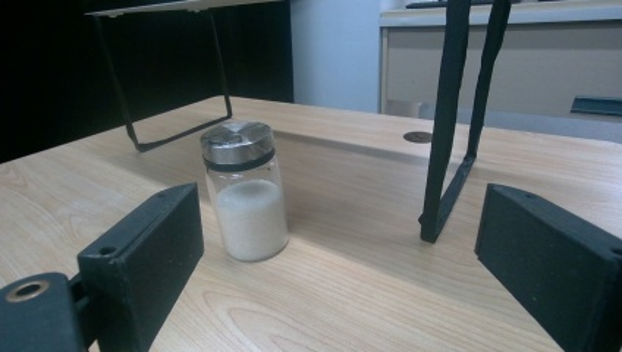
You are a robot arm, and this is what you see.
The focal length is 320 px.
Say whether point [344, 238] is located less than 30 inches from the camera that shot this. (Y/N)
Y.
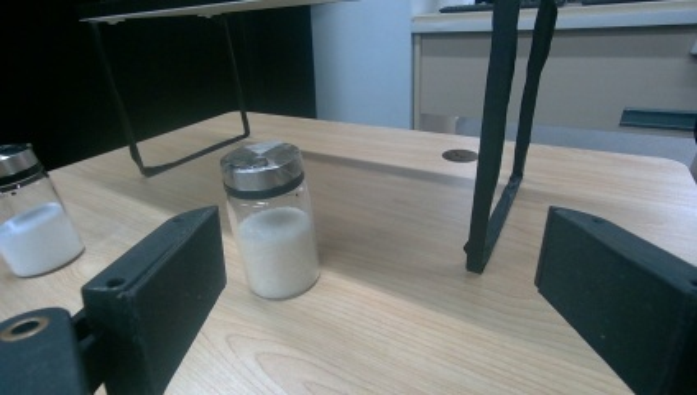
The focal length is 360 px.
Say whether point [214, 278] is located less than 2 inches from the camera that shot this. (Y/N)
N.
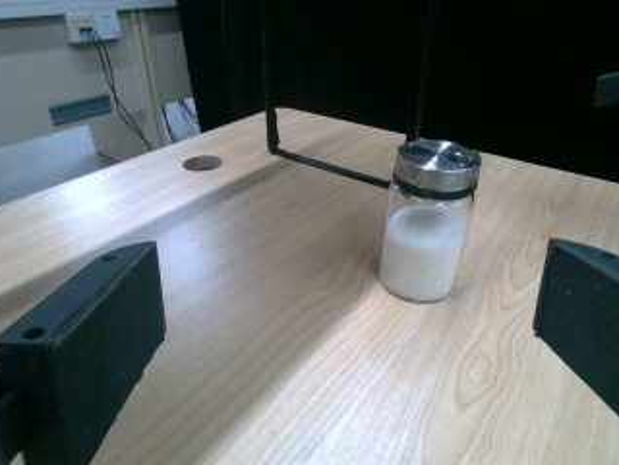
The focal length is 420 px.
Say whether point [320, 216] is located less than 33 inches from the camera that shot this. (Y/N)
Y.
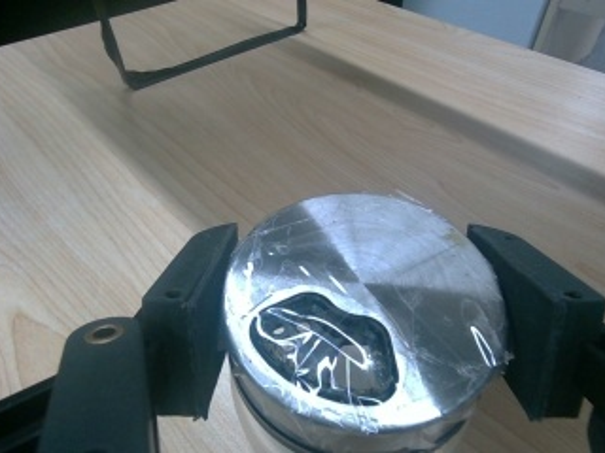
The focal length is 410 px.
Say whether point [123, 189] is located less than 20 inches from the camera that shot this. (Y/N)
Y.
